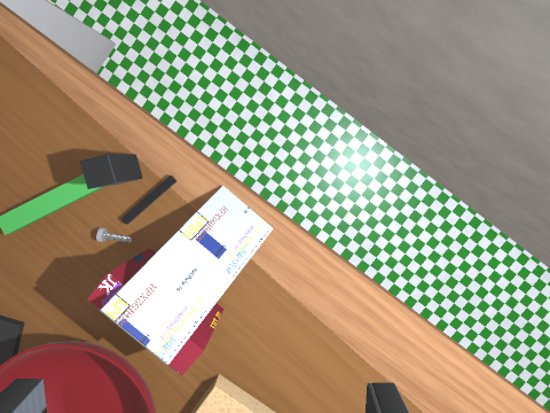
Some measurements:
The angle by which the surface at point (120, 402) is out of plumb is 89°.
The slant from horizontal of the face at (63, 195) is 0°.
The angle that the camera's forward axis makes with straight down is 7°.
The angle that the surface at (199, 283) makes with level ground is 45°.
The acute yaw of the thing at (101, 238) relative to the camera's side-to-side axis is 9°.
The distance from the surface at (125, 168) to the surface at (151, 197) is 4.6 cm.
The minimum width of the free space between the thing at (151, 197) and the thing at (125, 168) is 1.7 cm.
